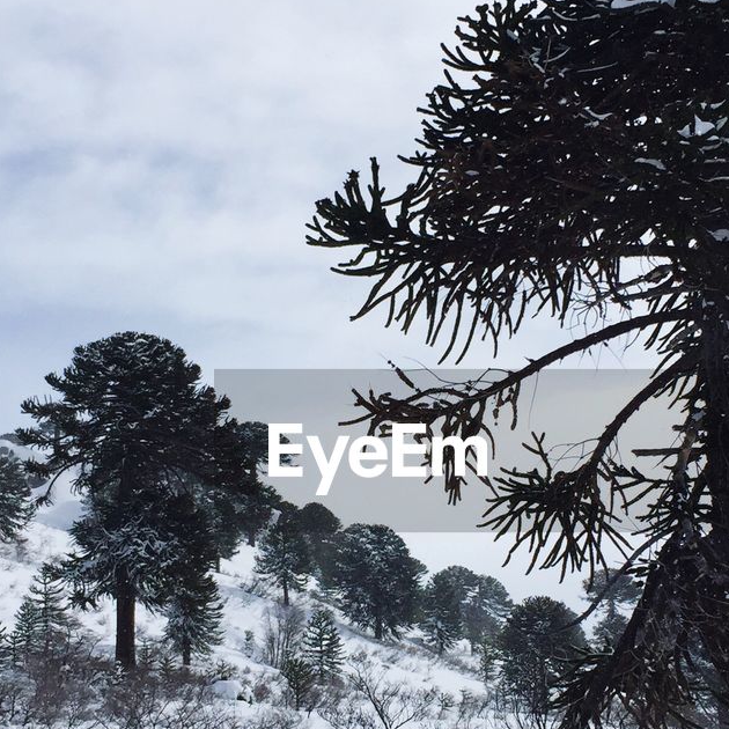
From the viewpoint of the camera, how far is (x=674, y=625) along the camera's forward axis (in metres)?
6.90

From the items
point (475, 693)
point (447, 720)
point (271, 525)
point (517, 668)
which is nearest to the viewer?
point (447, 720)

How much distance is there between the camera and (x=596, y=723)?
731 cm

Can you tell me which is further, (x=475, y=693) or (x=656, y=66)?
(x=475, y=693)

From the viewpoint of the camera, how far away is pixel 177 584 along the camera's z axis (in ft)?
77.4

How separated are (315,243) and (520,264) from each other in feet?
6.73

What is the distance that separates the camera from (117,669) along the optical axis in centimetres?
2232

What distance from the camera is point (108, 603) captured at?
42.1m

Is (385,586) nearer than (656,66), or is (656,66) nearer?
(656,66)

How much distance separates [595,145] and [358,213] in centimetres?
215

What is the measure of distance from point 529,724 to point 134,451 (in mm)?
14828

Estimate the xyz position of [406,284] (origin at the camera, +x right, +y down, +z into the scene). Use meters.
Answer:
(0.42, -0.75, 8.19)

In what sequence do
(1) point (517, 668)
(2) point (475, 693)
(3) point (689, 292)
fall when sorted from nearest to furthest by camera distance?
1. (3) point (689, 292)
2. (1) point (517, 668)
3. (2) point (475, 693)

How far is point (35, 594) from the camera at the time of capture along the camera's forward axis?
38.1 m

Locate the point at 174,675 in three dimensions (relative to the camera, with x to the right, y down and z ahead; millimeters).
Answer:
(-4962, 8148, 21959)

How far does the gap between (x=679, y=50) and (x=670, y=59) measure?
112mm

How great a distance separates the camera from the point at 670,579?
718cm

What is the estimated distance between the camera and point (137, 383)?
23897 mm

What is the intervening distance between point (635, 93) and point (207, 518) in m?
19.8

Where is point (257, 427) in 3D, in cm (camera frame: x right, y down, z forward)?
(-353, 217, 2866)

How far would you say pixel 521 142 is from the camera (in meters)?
7.43

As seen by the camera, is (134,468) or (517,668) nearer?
(134,468)

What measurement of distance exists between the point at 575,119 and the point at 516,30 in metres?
1.39
